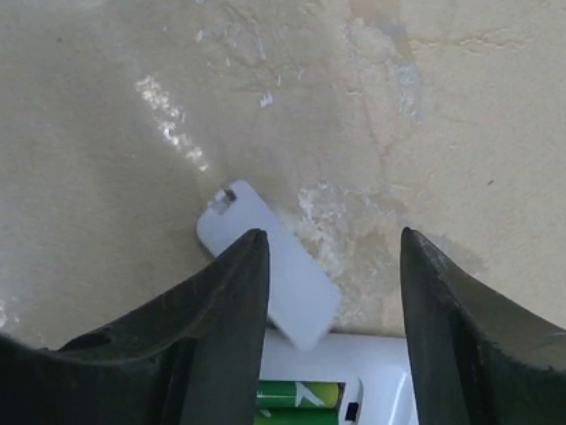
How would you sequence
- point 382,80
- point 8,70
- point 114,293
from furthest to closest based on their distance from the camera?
point 382,80 > point 114,293 > point 8,70

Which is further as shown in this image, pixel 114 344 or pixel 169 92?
pixel 169 92

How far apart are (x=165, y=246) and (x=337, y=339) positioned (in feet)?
0.223

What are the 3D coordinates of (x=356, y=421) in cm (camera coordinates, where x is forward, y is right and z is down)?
(19.5, 2.6, 7.4)

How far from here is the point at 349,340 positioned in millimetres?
196

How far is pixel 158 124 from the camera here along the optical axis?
17.6 centimetres

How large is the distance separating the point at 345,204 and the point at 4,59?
0.119m

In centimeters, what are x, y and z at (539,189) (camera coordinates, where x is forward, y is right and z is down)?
(23.6, 11.7, -1.0)

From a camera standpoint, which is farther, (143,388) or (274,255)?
(274,255)

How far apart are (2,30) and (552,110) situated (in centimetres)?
21.5

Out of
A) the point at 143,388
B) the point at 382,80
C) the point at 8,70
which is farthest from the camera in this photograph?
the point at 382,80

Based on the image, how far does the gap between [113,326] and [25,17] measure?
11.3cm

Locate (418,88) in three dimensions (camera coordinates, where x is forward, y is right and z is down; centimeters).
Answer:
(20.6, 5.3, -4.9)

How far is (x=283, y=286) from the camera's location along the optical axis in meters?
0.181

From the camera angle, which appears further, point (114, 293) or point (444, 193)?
point (444, 193)

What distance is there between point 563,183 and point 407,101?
0.096 meters

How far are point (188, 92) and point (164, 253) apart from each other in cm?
5.3

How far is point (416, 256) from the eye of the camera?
119 millimetres

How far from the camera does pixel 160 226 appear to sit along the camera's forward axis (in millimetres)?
181

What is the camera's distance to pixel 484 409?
6.3 cm

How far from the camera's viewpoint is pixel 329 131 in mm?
196

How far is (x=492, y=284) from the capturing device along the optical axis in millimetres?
235

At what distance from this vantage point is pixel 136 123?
17.3 centimetres
